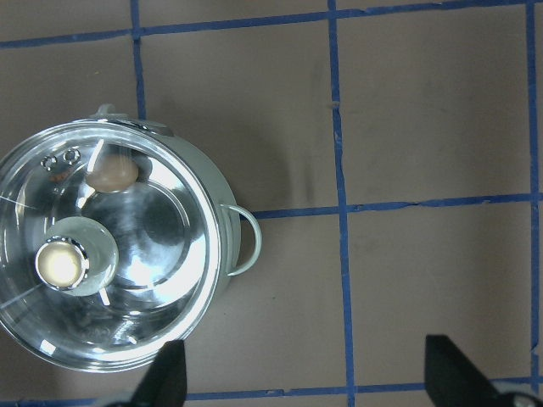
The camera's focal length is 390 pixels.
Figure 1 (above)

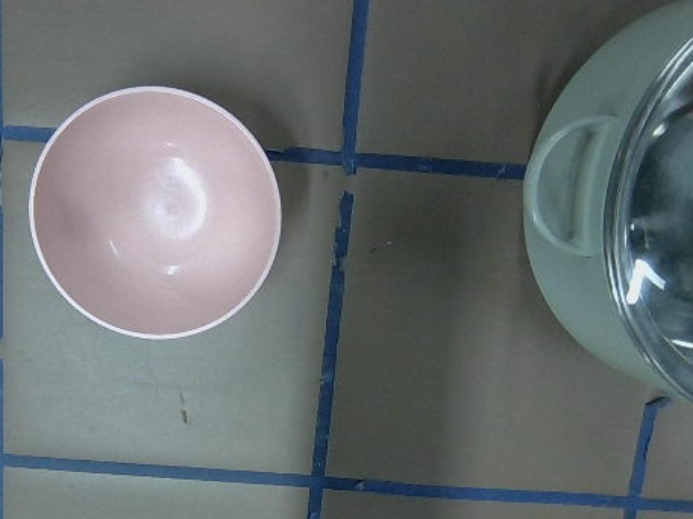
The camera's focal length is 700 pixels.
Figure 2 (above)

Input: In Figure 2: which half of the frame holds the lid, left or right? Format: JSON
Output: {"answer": "right"}
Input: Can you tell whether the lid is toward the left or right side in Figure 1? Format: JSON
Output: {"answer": "left"}
